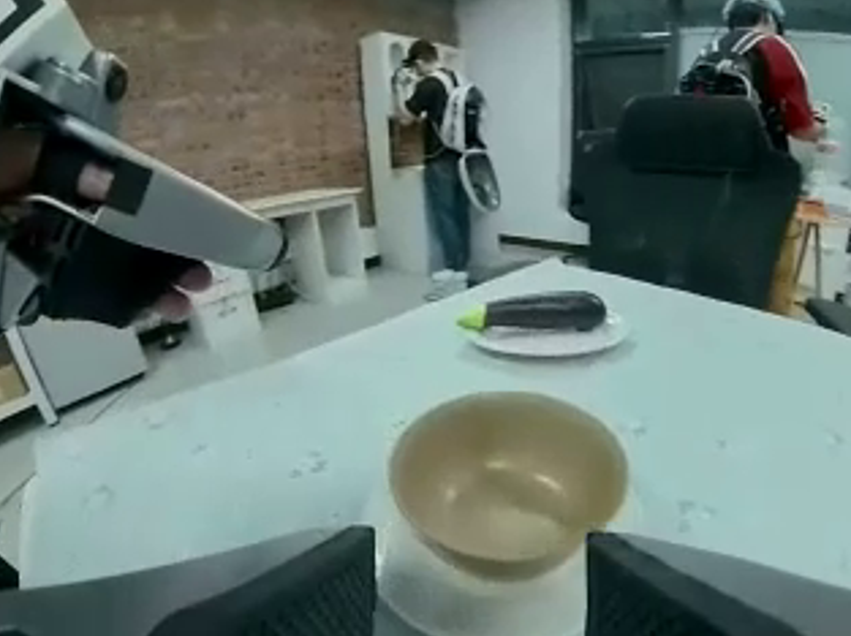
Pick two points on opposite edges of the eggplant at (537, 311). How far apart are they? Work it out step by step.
True size ≈ 14.8 cm
Edges: (469, 311), (607, 311)
Apparent size = 607 - 469 = 138 px
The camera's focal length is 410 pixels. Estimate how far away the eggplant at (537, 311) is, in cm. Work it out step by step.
Depth = focal length * true size / apparent size = 410 * 14.8 / 138 = 44.0 cm
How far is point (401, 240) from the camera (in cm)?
326.8
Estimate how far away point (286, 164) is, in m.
2.747
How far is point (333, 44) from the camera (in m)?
2.729
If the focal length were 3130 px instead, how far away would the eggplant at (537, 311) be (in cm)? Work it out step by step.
Depth = focal length * true size / apparent size = 3130 * 14.8 / 138 = 335.7 cm
